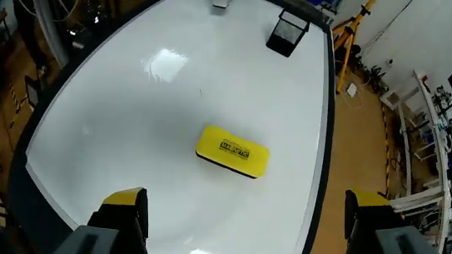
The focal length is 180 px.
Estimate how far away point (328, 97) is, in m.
0.418
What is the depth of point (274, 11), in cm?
57.4
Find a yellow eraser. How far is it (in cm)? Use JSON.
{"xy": [221, 147], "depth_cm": 25.9}
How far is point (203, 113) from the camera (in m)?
0.302
